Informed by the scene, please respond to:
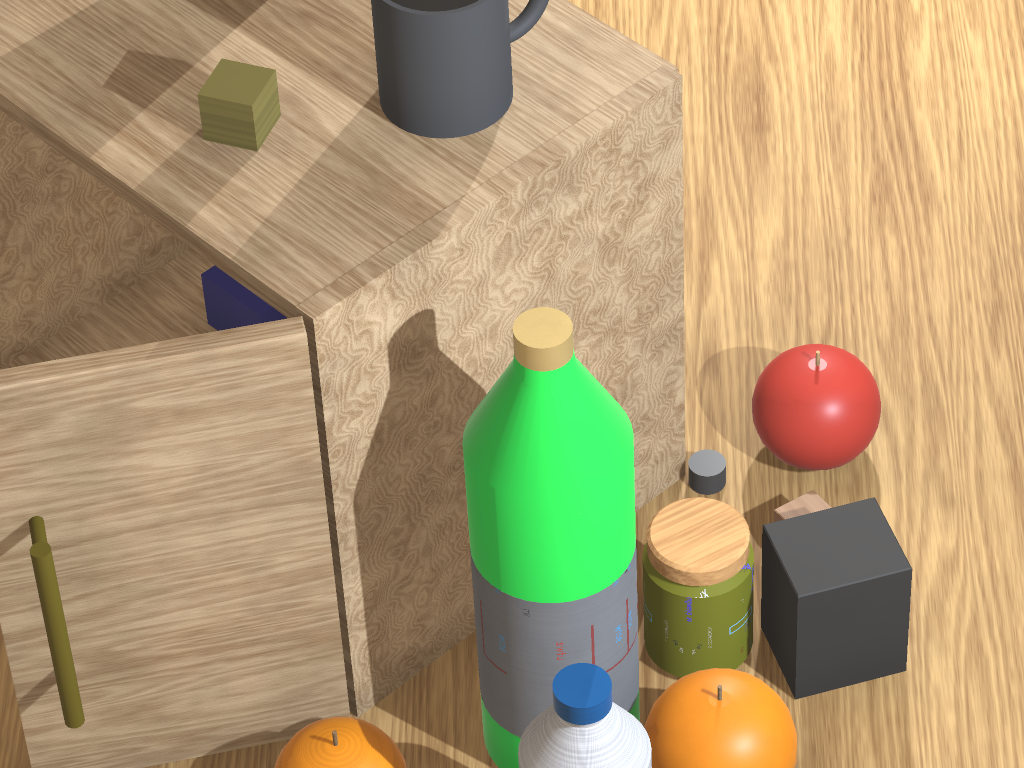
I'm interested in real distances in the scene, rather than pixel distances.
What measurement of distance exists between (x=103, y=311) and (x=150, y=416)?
448 mm

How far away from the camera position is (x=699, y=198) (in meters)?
2.239

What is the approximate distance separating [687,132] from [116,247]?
399 millimetres

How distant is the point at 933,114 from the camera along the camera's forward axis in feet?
7.512

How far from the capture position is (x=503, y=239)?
1.801 m

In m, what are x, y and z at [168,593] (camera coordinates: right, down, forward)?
(-0.183, 0.111, 1.819)

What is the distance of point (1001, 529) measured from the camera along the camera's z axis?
201.7cm

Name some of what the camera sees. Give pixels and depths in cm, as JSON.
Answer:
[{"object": "bottle", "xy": [549, 532], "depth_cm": 174.4}, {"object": "cap", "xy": [707, 472], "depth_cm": 203.8}]

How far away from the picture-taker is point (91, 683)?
1854mm

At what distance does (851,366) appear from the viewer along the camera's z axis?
2.025m

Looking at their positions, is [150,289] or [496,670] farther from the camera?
[150,289]

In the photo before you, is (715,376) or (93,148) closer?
(93,148)

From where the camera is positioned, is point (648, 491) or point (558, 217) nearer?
point (558, 217)

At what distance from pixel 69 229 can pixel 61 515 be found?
0.388m

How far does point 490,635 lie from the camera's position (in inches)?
71.87

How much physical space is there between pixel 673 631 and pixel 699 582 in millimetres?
44

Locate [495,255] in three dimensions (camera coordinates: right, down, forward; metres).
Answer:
(-0.009, -0.068, 1.803)

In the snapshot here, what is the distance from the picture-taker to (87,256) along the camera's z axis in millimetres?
2136
